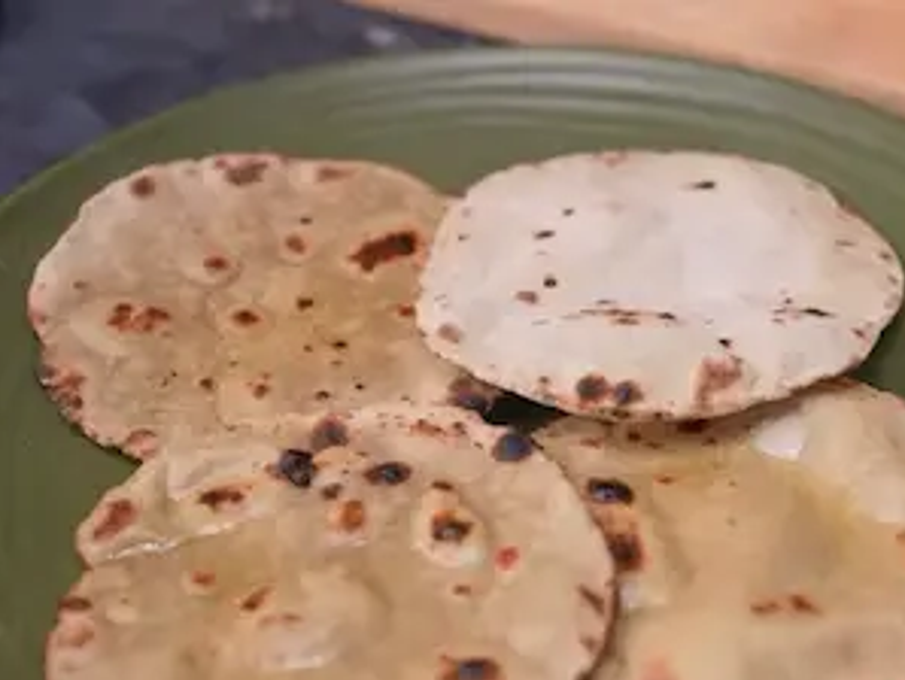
Tell me the distance from the viewpoint to the round flatbread near <332, 620>. [inches] -> 21.9in, roughly.
